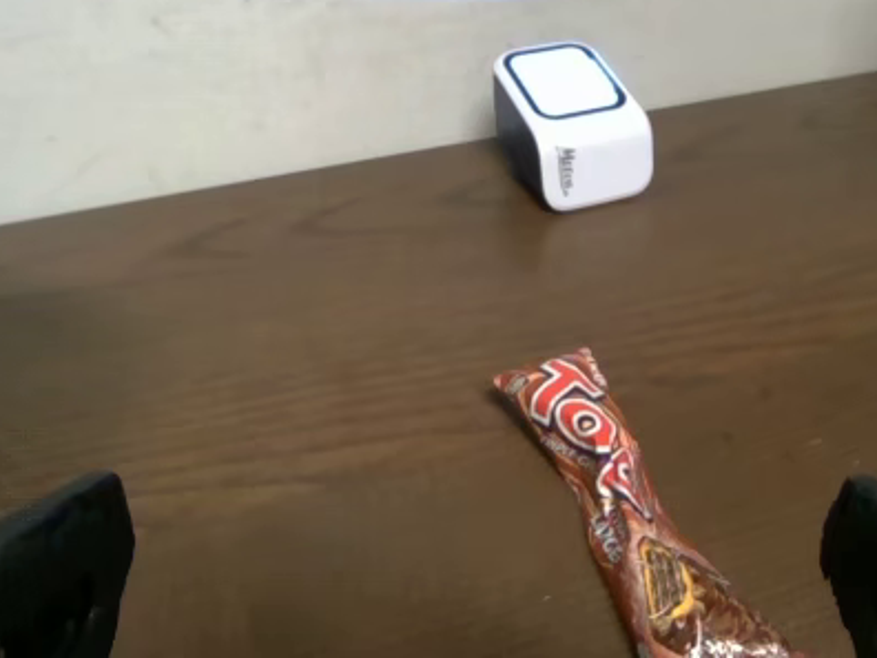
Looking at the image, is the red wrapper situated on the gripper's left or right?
Right, no doubt.
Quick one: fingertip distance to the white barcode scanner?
Around 16.8 inches, I'd say.
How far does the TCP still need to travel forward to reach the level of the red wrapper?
About 3.5 inches, forward only.
